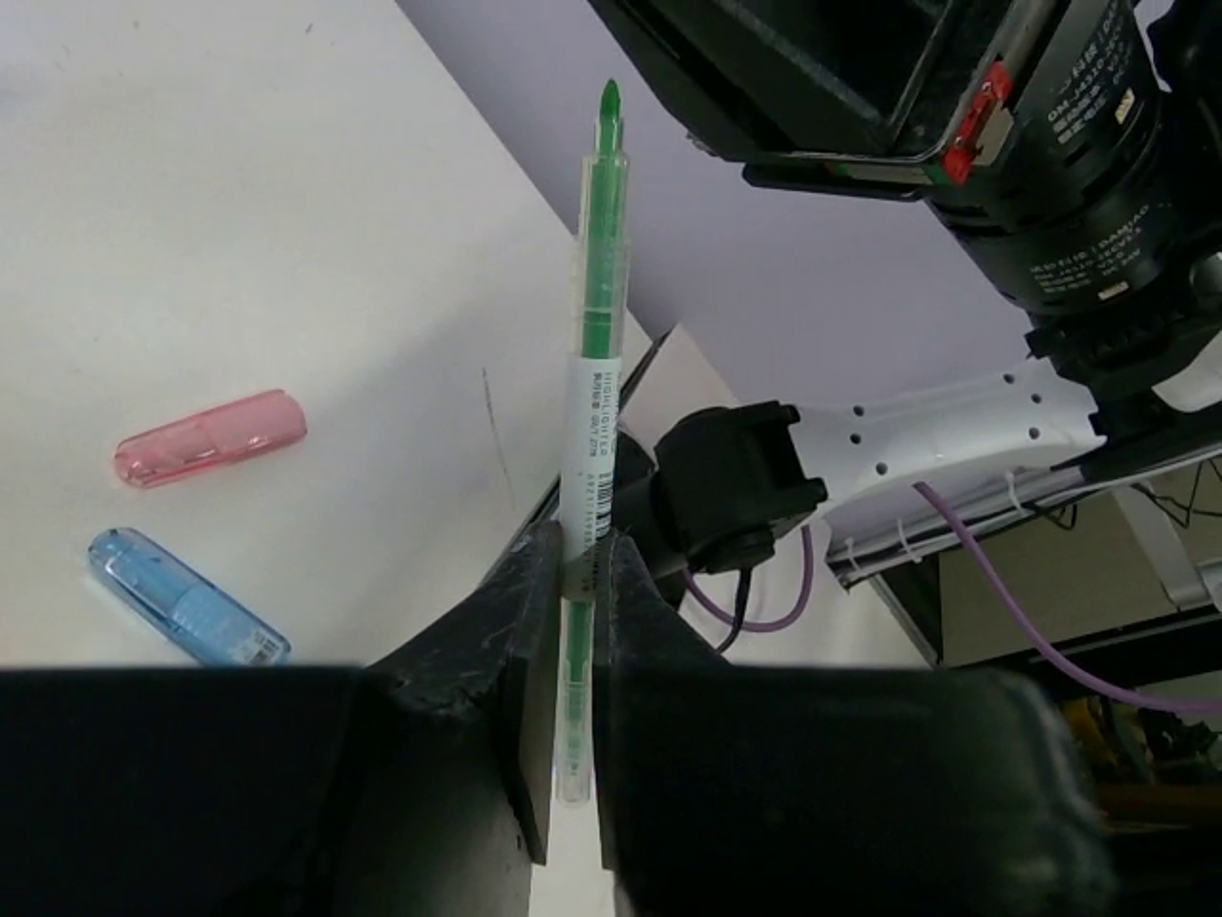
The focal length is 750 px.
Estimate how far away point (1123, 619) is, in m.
2.957
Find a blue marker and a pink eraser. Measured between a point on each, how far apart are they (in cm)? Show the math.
Blue marker: pixel (172, 597), depth ~ 28.3 cm
Pink eraser: pixel (256, 425), depth ~ 33.9 cm
Offset in the image plane ~ 6.9 cm
Depth offset = 33.9 - 28.3 = 5.6 cm
Total distance = sqrt(offset in the image plane**2 + depth offset**2) = sqrt(6.9**2 + 5.6**2) = 8.9 cm
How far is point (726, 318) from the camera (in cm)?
69.4
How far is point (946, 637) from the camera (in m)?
3.631
